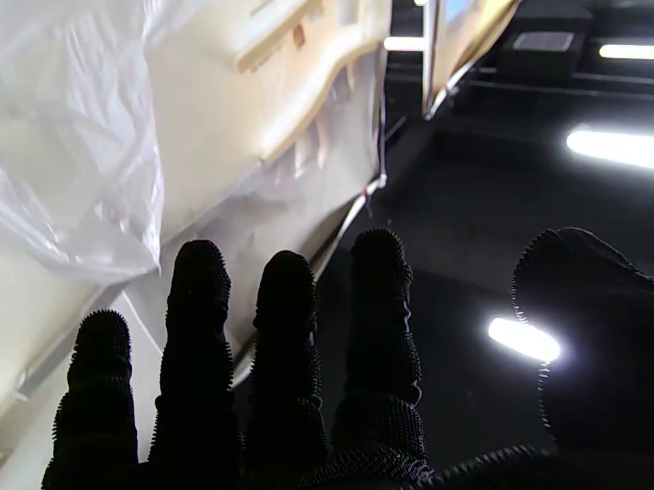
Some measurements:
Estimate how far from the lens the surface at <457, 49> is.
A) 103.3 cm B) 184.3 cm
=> B
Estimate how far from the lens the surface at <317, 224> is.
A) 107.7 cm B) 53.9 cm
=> A
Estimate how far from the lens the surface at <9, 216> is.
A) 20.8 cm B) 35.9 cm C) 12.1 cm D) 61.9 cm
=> B
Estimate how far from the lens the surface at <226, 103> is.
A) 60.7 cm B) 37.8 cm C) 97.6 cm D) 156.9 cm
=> A
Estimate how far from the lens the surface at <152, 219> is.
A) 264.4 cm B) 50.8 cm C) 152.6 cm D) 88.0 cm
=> B
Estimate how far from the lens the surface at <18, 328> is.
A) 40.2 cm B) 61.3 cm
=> A
